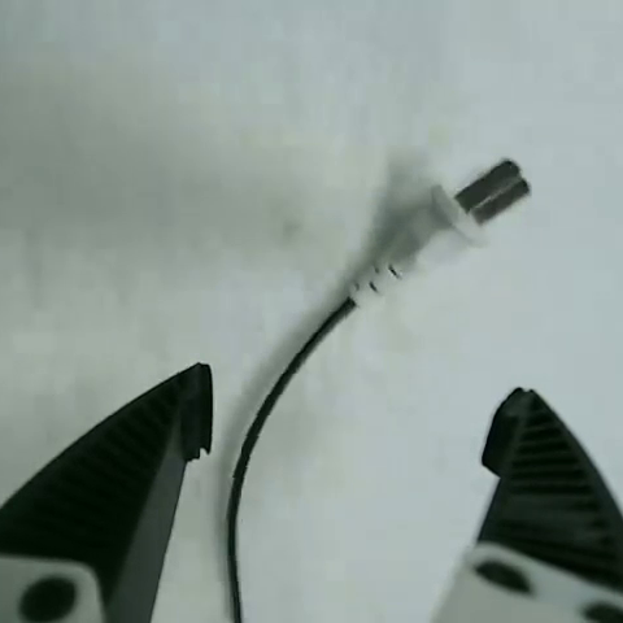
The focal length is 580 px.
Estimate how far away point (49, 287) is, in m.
0.172
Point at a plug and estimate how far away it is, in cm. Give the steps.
Location: (447, 226)
Edge pixels: (422, 207), (448, 259)
Size in pixels = √((448 - 422)² + (259 - 207)²) = 58 px
Actual size ≈ 1.7 cm
Depth = focal length × actual size / size in pixels = 580 × 1.7 / 58 = 17.0 cm
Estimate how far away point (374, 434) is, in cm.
18.9
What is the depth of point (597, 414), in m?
0.190
